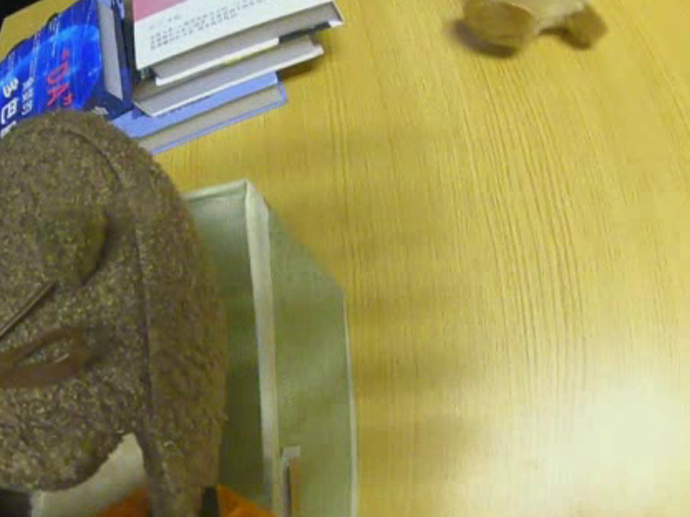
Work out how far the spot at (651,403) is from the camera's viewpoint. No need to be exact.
Maybe 31 cm.

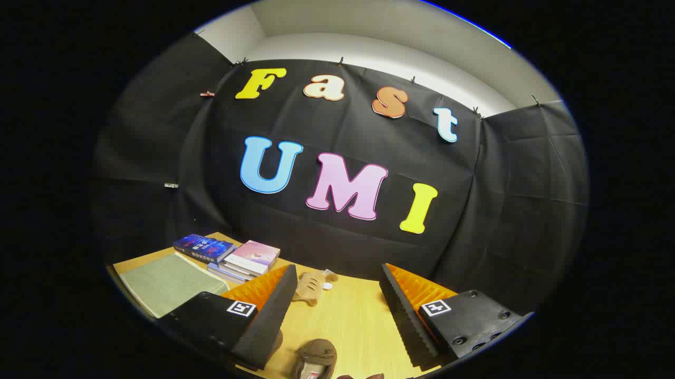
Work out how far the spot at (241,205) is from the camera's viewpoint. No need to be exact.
Maybe 86 cm.

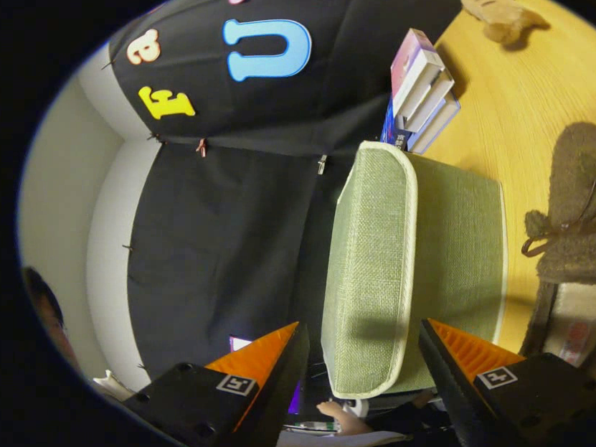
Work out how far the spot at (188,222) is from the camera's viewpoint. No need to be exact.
Maybe 120 cm.

